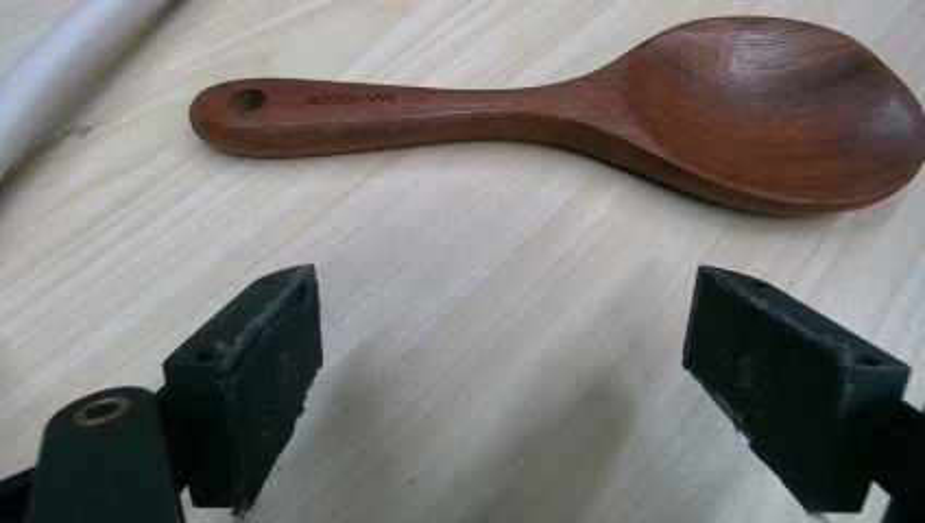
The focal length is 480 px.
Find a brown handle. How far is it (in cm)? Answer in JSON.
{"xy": [260, 116], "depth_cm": 13.5}
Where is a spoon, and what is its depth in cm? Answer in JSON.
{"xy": [749, 110], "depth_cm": 15.4}
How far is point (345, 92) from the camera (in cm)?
13.9
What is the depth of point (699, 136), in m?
0.145
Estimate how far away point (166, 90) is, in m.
0.153
